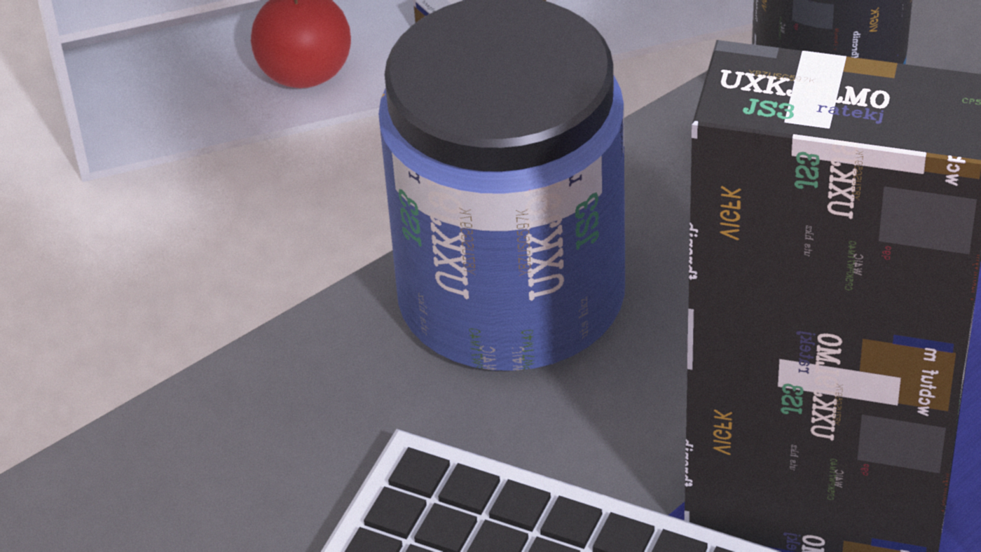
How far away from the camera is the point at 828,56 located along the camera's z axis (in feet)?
2.384

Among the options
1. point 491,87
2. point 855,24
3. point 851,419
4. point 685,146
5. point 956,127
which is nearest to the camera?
point 956,127

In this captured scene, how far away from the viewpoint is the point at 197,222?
6.493 ft

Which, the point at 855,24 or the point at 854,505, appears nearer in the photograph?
the point at 854,505

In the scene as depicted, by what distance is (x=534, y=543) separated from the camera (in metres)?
0.825

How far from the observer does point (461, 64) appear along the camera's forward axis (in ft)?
2.779

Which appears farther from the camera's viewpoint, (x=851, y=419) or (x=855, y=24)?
(x=855, y=24)

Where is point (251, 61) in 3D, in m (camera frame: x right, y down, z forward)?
(-0.204, -0.183, 2.102)

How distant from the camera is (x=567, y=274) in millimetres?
867

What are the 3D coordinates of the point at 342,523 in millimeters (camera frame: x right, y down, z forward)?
(-50, 84, 839)

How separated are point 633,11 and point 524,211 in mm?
1309

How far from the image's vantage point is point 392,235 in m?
0.892

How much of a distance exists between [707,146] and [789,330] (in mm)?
77

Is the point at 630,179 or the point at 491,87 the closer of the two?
the point at 491,87

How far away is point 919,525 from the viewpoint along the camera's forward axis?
81.2cm

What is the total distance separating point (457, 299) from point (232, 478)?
0.333 ft

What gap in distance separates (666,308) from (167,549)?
8.15 inches

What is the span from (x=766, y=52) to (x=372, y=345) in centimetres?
24.2

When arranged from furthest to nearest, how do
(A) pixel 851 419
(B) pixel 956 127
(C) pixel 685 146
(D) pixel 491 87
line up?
(C) pixel 685 146 > (D) pixel 491 87 > (A) pixel 851 419 > (B) pixel 956 127

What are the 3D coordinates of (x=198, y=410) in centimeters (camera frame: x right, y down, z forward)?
(-10.6, 4.9, 89.6)

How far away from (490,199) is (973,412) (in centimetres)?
19.3

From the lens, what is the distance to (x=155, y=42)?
83.67 inches

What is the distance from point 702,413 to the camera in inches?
31.47
